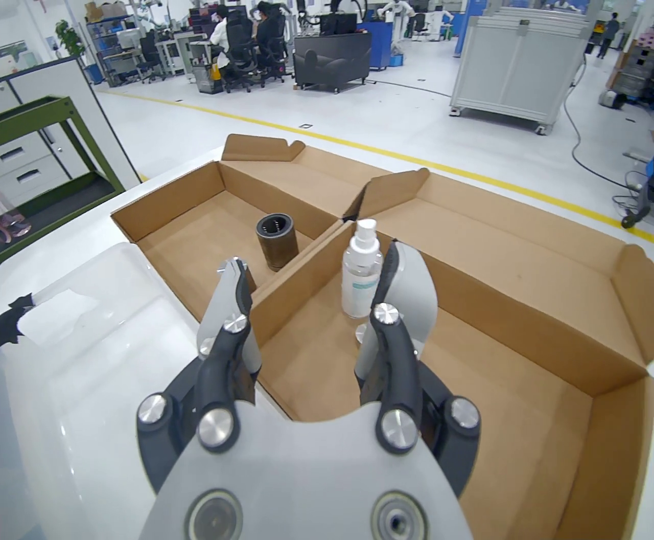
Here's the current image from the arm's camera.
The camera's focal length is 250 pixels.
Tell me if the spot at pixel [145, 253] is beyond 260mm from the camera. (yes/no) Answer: yes
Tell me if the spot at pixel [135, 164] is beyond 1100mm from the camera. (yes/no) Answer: yes
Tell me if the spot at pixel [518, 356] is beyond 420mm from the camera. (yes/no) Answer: no
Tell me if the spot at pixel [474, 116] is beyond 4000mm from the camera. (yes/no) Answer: no
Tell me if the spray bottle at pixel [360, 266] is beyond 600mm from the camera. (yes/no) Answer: no
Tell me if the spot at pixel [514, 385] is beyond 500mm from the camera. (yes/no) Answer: no
